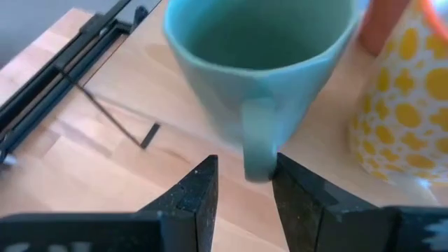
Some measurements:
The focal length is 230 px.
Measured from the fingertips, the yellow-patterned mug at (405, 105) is 74 mm away.
